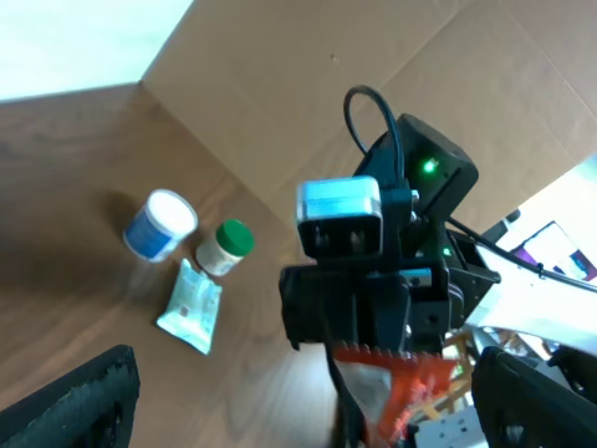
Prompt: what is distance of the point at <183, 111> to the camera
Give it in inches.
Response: Approximately 37.8 inches.

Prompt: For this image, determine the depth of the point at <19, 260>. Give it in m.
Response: 0.472 meters or so.

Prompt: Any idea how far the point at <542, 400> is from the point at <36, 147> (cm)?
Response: Somewhere around 70.5 centimeters.

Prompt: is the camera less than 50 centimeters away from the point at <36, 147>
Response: no

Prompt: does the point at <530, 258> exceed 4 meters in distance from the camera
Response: no

